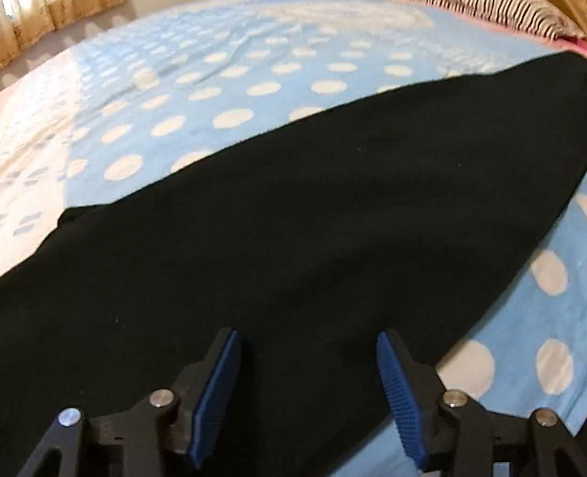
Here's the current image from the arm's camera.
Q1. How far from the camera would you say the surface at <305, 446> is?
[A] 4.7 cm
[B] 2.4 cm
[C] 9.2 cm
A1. C

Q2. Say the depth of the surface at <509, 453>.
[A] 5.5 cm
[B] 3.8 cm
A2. A

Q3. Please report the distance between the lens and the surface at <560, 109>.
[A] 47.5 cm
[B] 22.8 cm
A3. B

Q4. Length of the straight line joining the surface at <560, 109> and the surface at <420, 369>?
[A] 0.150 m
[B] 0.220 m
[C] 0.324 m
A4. C

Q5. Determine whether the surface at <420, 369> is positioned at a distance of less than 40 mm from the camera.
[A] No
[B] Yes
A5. A

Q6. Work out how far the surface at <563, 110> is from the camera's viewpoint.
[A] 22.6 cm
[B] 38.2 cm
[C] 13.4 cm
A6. A

